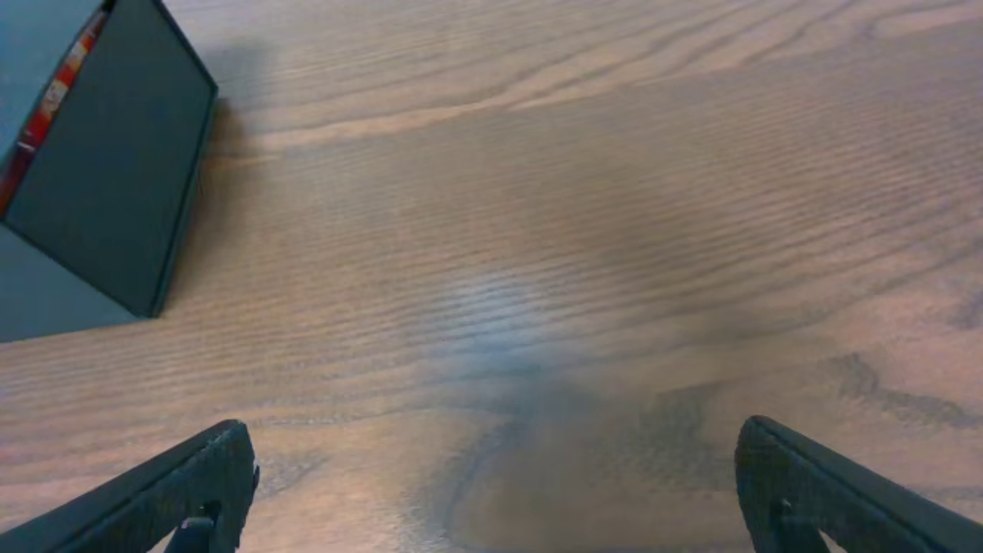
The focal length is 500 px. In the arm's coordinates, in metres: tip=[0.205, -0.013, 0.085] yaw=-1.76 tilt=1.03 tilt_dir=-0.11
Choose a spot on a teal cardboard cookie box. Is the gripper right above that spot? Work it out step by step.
Teal cardboard cookie box: at (94, 217)
Going straight down, the gripper lands at: (521, 527)
Gap right in the picture ≈ -0.177 m
Gap up in the picture ≈ 0.113 m
Picture right, in the arm's axes = (cos(yaw), sin(yaw)) = (cos(-1.76), sin(-1.76)) = (-0.188, -0.982)
Picture up, in the arm's axes = (-sin(yaw), cos(yaw)) = (0.982, -0.188)
Move = gap right · picture right + gap up · picture up = -0.177 · (-0.188, -0.982) + 0.113 · (0.982, -0.188) = (0.144, 0.153) m
Goal = tip + move = (0.205, -0.013) + (0.144, 0.153) = (0.349, 0.140) m
Distance to move = √(0.144² + 0.153²) = 0.210 m
Lined up (within 0.02 m)? 0.210 ≥ 0.02, so no
